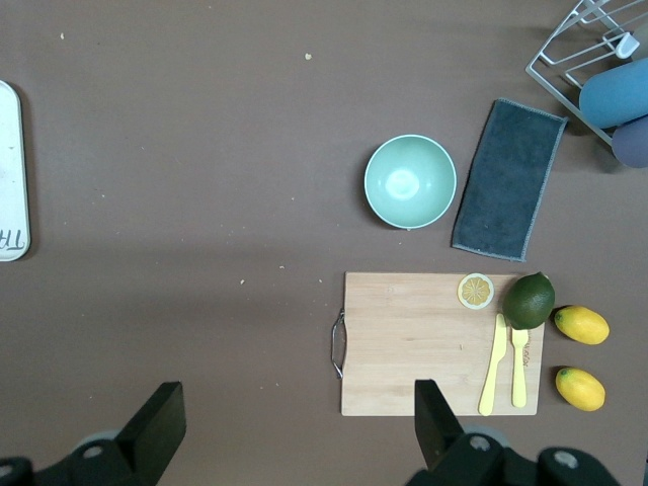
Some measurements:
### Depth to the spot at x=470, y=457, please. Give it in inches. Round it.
The spot at x=470, y=457 sits about 4 inches away.

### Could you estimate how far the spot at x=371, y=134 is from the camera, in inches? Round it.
That's 24 inches.

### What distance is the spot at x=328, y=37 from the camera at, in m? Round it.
The depth is 0.58 meters.

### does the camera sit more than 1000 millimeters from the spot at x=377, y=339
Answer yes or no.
no

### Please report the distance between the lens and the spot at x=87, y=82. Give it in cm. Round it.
The camera is 57 centimeters from the spot at x=87, y=82.

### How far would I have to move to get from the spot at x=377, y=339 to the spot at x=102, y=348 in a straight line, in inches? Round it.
About 17 inches.

